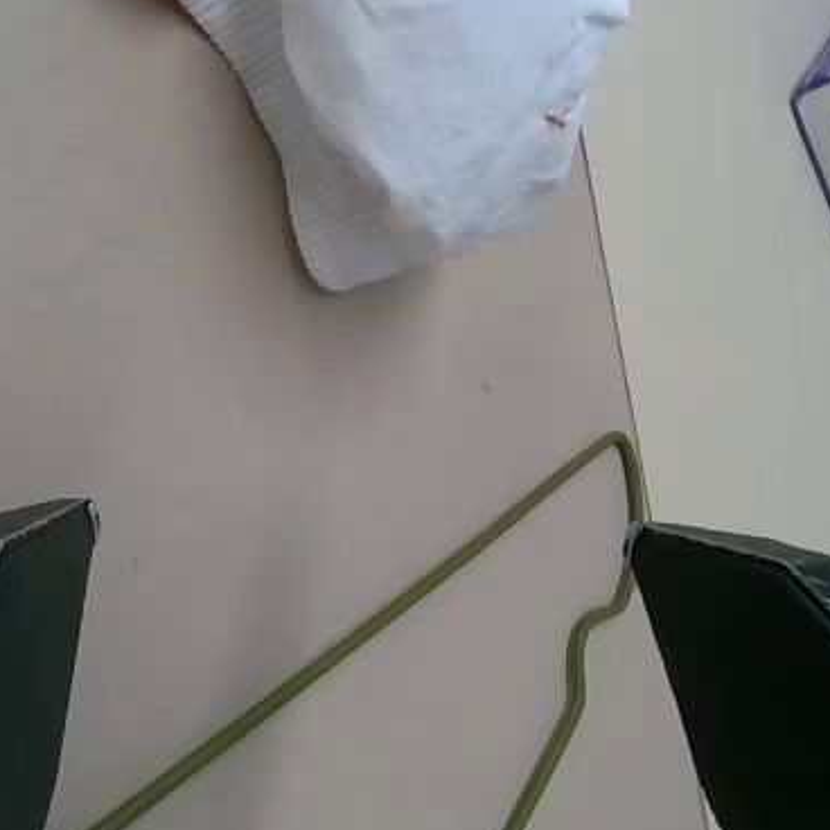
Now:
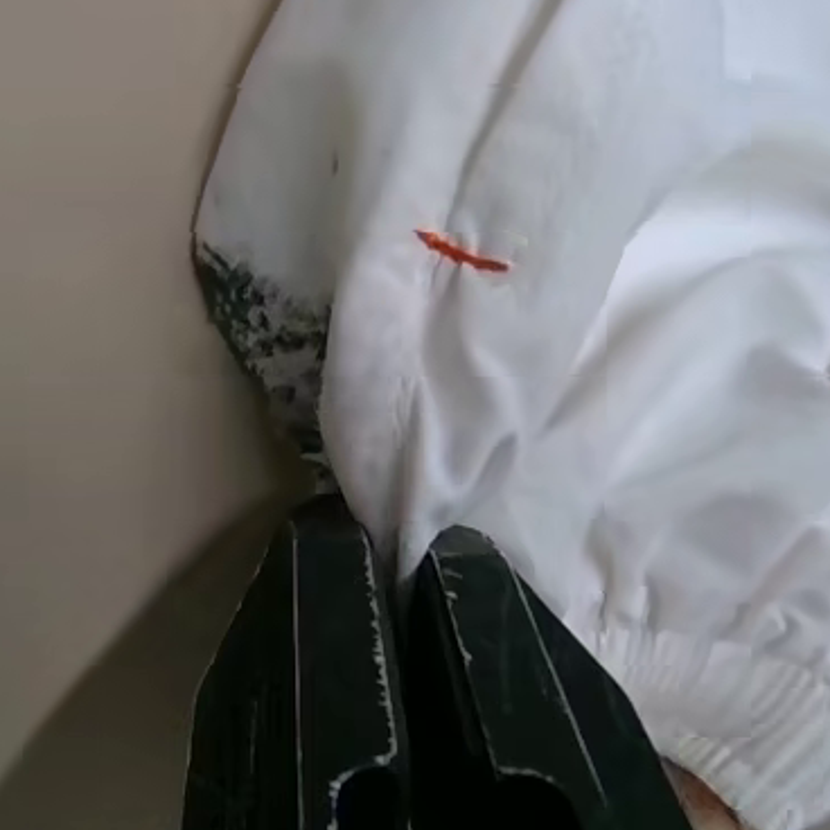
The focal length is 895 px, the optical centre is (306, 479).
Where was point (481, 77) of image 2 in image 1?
out of view
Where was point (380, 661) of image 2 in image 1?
on the gripper
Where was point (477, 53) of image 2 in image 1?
out of view
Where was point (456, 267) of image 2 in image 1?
out of view
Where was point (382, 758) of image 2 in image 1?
on the gripper
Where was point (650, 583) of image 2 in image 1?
out of view
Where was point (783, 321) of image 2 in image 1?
out of view
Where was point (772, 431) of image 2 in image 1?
out of view
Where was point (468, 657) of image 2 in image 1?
on the gripper
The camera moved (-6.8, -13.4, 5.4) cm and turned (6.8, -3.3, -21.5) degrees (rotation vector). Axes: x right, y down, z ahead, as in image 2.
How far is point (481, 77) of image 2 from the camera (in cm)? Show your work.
In image 1: out of view, so can't triangulate
Estimated depth ≈ 7.9 cm
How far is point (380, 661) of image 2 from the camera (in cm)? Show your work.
In image 1: it moves with the camera, so can't triangulate
Estimated depth ≈ 6.7 cm
